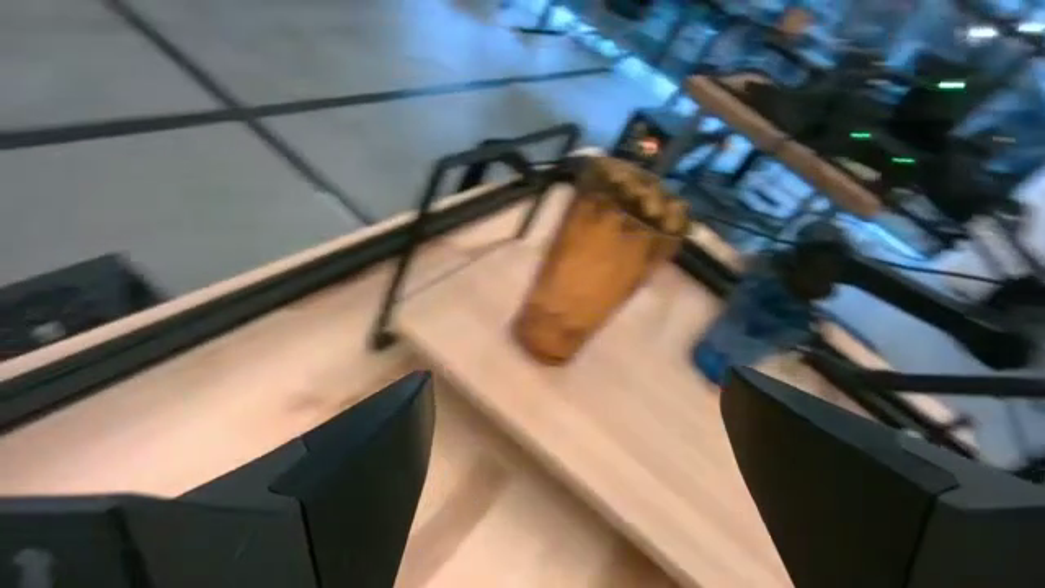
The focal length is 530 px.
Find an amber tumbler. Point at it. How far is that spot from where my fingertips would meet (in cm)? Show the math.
Where the fingertips would meet: at (576, 392), depth ≈ 11.0 cm
Amber tumbler: at (626, 221), depth ≈ 34.4 cm
Forward = object depth - fingertip depth = 34.4 - 11.0 = 23.4 cm
Right of the fingertips ≈ 5.4 cm
Down from the fingertips ≈ -7.0 cm
Total distance = sqrt(forward^2 + right^2 + down^2) = sqrt(23.4^2 + 5.4^2 + (-7.0)^2) = 25.0 cm
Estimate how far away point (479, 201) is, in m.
0.639
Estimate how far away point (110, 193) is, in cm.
144.0
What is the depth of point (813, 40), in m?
3.187
